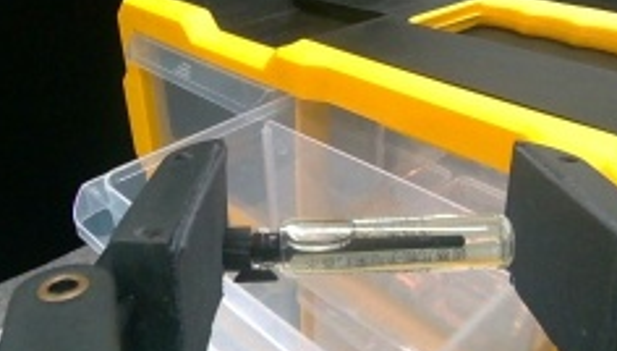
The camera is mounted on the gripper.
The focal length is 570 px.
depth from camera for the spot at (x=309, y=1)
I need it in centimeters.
Roughly 28.2 centimeters from the viewpoint.

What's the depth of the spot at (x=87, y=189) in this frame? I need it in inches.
Approximately 6.8 inches.

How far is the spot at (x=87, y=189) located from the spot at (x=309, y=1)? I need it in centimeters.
I'd say 15.8 centimeters.

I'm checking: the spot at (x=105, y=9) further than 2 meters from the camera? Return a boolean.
false

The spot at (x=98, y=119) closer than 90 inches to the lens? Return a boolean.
true

